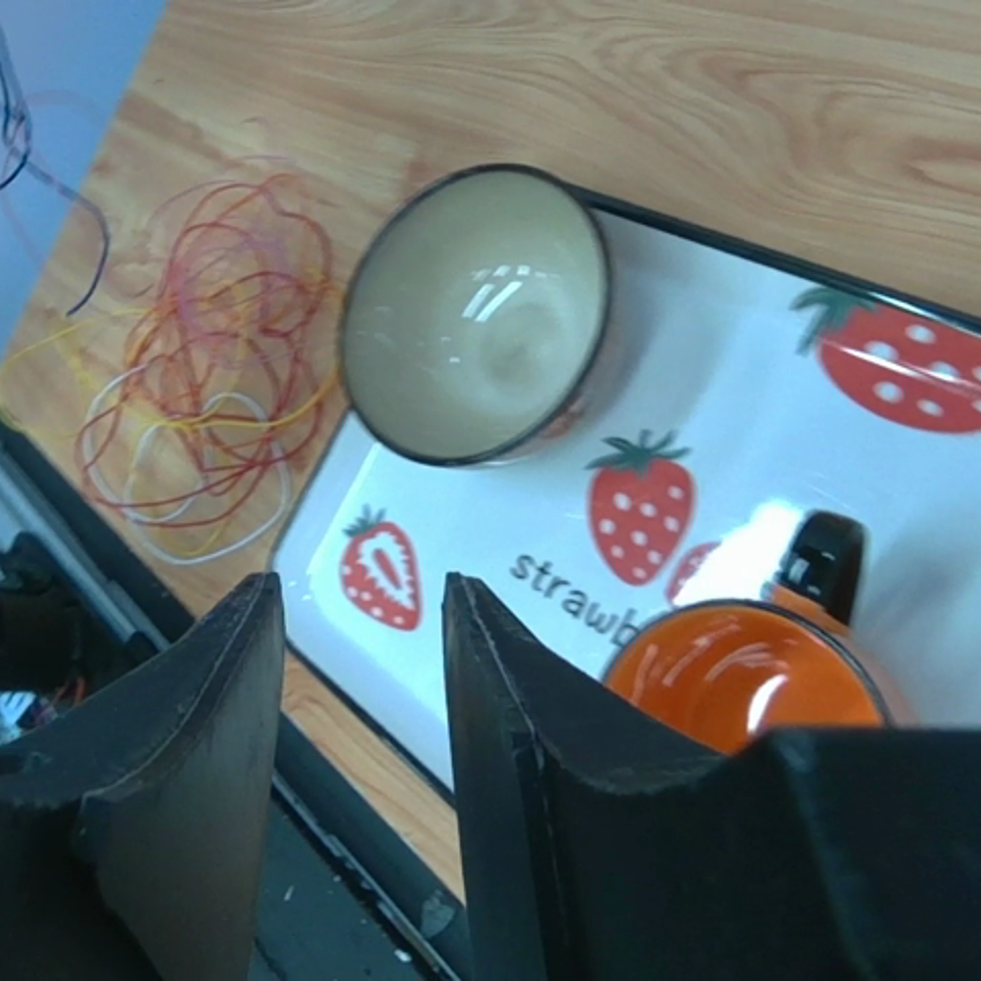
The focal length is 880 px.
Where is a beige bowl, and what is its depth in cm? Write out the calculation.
Location: (479, 287)
Edges: (474, 170), (474, 462)
Apparent size = 462 − 170 = 292 px
Actual size ≈ 12.6 cm
Distance from the camera = focal length × actual size / apparent size = 880 × 12.6 / 292 = 38.0 cm
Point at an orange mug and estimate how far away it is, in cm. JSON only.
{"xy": [734, 669], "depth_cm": 27.5}
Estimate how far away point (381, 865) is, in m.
0.430
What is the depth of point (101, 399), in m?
0.627
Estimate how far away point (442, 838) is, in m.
0.405
